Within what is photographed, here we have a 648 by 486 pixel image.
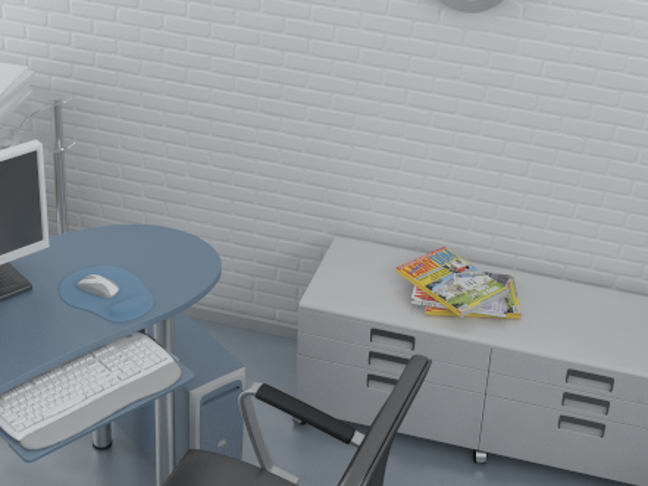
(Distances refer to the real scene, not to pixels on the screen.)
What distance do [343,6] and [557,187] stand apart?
898mm

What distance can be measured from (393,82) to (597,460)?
4.42 feet

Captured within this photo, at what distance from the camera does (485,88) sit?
4.05 m

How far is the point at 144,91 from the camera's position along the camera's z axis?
174 inches

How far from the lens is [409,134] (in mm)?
4214

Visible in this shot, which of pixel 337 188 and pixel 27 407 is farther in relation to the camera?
pixel 337 188

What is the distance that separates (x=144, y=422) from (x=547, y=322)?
129 centimetres

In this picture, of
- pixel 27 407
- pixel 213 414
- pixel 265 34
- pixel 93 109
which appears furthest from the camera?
pixel 93 109

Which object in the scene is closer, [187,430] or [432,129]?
[187,430]

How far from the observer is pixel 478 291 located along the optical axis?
4.09 metres

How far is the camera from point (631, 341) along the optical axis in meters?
4.01

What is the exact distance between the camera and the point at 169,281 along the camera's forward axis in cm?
370

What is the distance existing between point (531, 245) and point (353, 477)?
1698 mm

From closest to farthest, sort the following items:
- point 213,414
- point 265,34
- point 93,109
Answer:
point 213,414
point 265,34
point 93,109

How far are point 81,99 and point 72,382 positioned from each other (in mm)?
1423

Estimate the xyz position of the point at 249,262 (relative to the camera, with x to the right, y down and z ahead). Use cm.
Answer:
(-26, 7, 467)

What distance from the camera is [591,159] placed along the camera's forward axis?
13.3ft

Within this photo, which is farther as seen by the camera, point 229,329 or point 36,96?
point 229,329

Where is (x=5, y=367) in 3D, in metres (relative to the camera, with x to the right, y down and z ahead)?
(-0.80, 0.31, 3.36)

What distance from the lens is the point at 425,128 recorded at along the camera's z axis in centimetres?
419

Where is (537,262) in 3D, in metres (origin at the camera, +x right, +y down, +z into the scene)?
(0.71, 0.06, 4.32)

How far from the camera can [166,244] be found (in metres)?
3.86

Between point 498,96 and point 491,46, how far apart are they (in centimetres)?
17
